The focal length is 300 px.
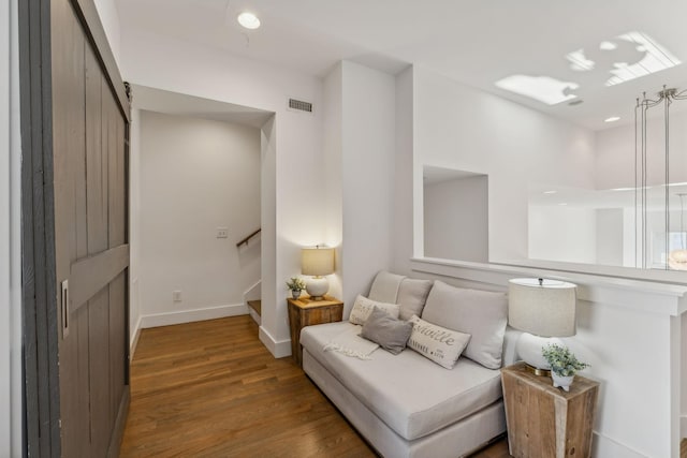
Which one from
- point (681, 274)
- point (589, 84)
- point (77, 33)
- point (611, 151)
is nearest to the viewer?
point (77, 33)

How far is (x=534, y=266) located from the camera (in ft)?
9.35

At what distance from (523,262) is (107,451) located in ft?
12.5

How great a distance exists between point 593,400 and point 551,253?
4.63 meters

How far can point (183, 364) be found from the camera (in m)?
2.86

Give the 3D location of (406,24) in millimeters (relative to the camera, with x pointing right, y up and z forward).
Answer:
(525, 1715, 2496)

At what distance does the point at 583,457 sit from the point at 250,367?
249cm

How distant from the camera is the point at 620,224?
6.27 metres

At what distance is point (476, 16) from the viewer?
2.39 meters

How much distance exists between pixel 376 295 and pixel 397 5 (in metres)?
2.46

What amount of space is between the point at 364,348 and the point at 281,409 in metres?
0.74

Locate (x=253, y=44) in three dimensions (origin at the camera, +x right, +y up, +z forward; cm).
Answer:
(-83, 171, 276)

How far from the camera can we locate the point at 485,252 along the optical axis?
12.0 ft

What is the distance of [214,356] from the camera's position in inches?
119

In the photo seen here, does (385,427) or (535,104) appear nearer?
(385,427)

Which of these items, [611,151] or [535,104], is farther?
[611,151]

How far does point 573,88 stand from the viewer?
3605 mm

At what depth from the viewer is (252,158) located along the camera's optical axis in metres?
4.59

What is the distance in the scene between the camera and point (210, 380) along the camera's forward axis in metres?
2.58

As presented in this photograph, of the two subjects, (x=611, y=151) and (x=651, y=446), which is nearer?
(x=651, y=446)

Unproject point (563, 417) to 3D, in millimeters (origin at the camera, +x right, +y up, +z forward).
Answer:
(1146, -986, 1558)

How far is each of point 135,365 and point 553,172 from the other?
18.9 ft

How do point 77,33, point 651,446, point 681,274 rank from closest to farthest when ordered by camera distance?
point 77,33 < point 651,446 < point 681,274
